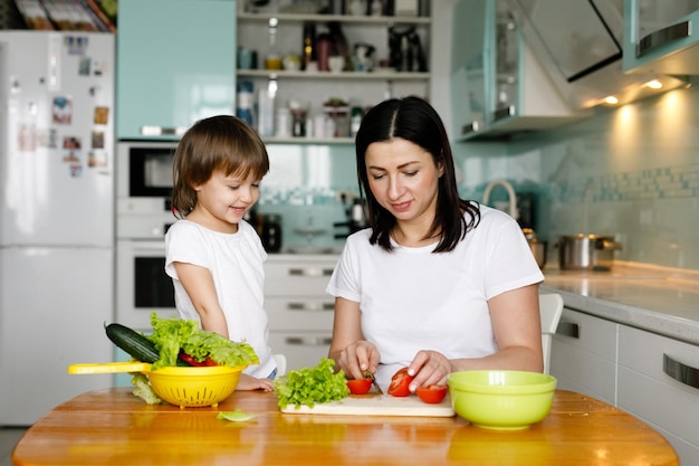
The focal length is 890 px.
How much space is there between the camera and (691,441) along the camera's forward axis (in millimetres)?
1849

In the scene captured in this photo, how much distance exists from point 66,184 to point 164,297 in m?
0.74

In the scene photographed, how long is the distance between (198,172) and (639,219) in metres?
1.95

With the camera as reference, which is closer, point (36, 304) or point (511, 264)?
point (511, 264)

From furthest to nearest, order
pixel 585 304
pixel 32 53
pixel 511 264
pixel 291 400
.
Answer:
pixel 32 53
pixel 585 304
pixel 511 264
pixel 291 400

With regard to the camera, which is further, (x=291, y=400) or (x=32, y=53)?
(x=32, y=53)

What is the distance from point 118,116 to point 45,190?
516 mm

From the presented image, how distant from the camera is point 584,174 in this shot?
386cm

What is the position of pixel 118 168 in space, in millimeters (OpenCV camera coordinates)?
(-1157, -325, 4441)

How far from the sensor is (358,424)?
1360mm

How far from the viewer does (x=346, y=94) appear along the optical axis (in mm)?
5047

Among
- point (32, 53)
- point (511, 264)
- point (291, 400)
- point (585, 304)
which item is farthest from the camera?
point (32, 53)

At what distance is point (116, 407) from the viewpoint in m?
1.49

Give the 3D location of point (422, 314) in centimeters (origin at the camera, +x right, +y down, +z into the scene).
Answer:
(15, 17, 188)

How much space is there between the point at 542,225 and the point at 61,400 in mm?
2556

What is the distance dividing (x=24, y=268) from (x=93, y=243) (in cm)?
36

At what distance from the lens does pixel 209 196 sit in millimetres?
1942

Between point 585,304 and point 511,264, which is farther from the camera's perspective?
point 585,304

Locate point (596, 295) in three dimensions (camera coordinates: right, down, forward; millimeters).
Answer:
(698, 177, 2500)

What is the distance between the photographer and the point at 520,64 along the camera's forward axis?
3734 millimetres

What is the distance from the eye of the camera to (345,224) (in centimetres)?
464

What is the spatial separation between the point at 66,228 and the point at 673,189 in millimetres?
2878

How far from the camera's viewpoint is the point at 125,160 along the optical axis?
443 centimetres
